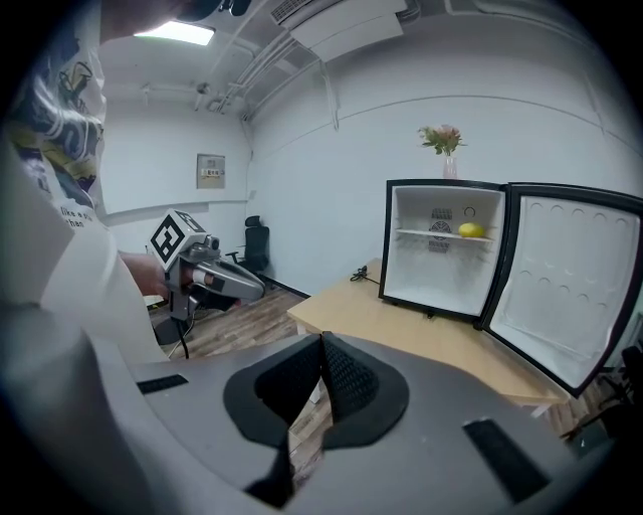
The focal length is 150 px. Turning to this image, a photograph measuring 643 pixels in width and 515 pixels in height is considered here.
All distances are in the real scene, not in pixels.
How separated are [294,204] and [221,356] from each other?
1905mm

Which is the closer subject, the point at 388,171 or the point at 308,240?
the point at 388,171

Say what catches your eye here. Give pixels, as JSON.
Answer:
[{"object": "corn", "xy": [472, 230]}]

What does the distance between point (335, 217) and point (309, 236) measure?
41.2 centimetres

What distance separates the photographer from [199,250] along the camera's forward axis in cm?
18.1

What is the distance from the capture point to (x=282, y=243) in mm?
2116

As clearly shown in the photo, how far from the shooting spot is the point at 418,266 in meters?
0.642

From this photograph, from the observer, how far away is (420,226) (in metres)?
0.606

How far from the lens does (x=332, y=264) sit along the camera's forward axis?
5.409 ft

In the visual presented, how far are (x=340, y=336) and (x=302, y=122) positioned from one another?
7.195ft

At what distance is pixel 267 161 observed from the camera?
198.2cm

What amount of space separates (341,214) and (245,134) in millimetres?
2416

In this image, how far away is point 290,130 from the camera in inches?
63.14

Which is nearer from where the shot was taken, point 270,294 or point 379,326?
point 379,326

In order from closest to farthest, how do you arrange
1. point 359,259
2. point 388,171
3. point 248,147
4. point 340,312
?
1. point 340,312
2. point 388,171
3. point 359,259
4. point 248,147

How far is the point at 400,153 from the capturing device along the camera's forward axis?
98.2cm

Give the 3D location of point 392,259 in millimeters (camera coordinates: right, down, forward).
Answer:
(263, 4, 543)

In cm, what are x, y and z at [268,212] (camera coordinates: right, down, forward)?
(-81.8, -68.5, 218.1)
